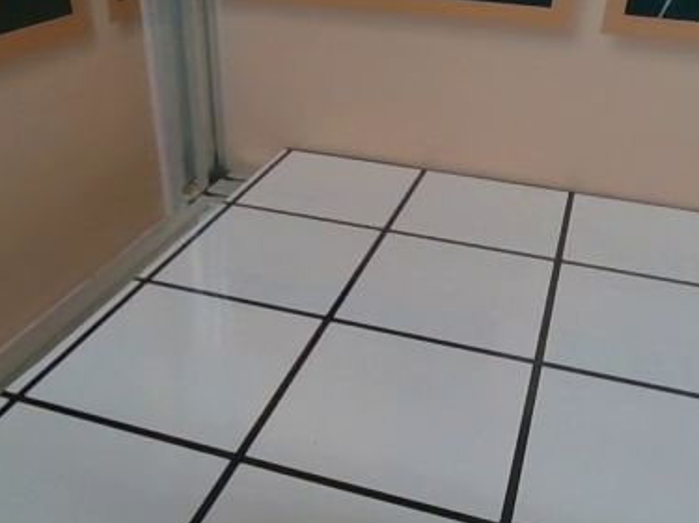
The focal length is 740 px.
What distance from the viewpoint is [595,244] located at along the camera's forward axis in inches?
16.87

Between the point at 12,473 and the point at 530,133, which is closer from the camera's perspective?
the point at 12,473

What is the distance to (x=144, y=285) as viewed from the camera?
1.235 feet

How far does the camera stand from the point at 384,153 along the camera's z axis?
52.8cm

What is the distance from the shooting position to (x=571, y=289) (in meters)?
0.383

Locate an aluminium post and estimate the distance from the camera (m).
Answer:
[176, 47], 0.507 m

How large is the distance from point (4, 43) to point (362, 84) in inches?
8.83

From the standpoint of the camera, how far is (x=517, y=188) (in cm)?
49.6

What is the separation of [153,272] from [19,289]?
80mm

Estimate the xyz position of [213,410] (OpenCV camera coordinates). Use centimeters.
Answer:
(-5.5, 6.0, 29.3)

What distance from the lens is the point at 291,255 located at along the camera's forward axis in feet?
1.339

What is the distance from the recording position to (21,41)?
15.40 inches

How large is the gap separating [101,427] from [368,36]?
318mm

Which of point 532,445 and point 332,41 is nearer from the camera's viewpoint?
point 532,445

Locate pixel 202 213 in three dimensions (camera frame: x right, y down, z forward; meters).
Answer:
(-0.090, -0.029, 0.454)

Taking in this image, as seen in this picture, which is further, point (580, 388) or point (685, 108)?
point (685, 108)

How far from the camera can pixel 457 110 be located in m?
0.497

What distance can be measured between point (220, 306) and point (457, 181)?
21.0 centimetres
